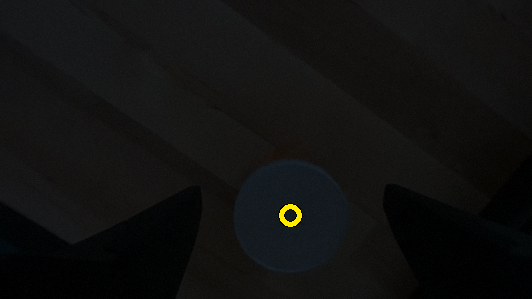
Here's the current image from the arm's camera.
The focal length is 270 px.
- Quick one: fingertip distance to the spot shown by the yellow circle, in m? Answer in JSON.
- {"result_m": 0.010}
